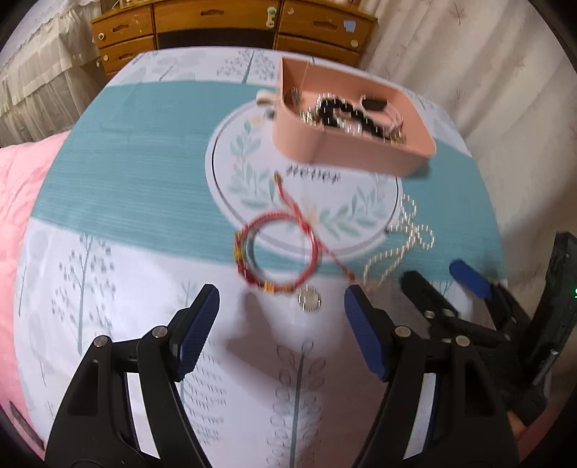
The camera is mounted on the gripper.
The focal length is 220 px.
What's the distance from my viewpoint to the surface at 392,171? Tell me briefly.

Close to 210 millimetres.

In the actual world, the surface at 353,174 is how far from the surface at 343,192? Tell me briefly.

Around 28 millimetres.

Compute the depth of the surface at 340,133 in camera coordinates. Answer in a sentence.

It's 168 millimetres away.

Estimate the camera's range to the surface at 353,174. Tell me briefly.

Roughly 209 millimetres.

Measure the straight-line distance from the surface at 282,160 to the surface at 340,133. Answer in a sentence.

The distance is about 60 millimetres.

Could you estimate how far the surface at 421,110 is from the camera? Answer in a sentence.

The depth is 312 millimetres.

